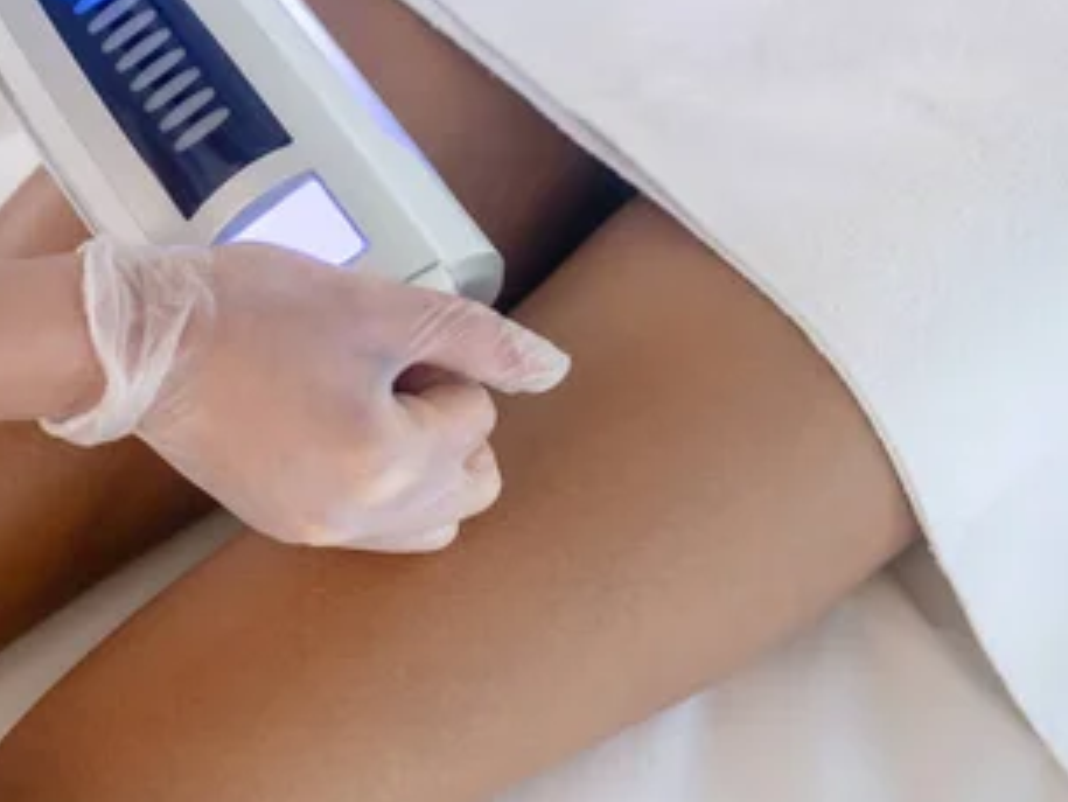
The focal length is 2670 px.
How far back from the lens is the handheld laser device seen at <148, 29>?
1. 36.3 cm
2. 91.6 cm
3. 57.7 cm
2. 91.6 cm
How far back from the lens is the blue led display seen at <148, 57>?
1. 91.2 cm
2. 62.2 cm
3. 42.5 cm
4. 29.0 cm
1. 91.2 cm
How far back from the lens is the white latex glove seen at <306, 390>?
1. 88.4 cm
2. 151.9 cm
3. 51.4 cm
1. 88.4 cm
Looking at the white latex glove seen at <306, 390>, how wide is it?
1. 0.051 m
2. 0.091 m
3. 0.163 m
2. 0.091 m
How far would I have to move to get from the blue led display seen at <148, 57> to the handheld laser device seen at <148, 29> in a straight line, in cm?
1.1 cm.
